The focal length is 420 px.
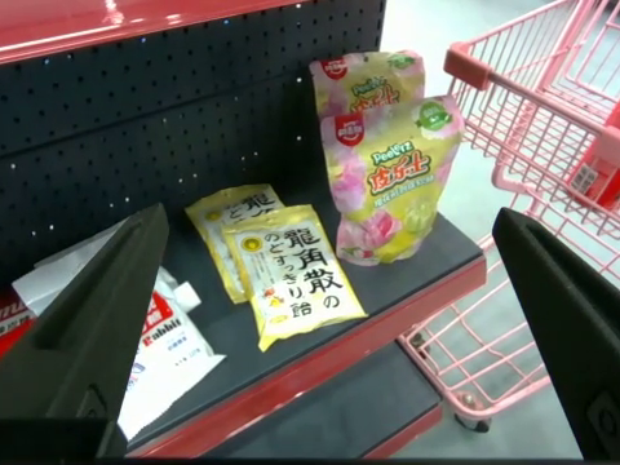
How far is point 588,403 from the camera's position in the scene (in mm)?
86

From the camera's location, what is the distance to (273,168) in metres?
0.666

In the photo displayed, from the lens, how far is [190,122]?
0.548 metres

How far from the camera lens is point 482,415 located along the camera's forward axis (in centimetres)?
83.4

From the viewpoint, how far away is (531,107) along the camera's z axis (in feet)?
1.604

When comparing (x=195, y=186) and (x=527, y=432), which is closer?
(x=195, y=186)

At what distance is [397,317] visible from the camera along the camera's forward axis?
547 mm

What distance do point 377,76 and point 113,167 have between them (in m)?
0.376

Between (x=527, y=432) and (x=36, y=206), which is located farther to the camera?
(x=527, y=432)

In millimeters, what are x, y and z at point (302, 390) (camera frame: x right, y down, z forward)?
(-9, 191, 509)

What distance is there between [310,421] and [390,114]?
612mm

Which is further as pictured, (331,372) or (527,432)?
(527,432)

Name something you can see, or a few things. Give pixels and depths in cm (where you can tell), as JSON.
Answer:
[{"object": "cart", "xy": [509, 78]}, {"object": "pouch", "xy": [388, 155], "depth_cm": 49.3}]

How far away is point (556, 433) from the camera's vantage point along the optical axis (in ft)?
3.083

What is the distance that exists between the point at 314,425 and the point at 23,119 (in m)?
0.696

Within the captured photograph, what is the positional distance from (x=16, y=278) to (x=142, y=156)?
0.765 feet

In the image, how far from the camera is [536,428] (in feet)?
3.101

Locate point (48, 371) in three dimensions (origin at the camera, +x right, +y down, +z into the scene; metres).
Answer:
(-0.045, 0.024, 0.072)
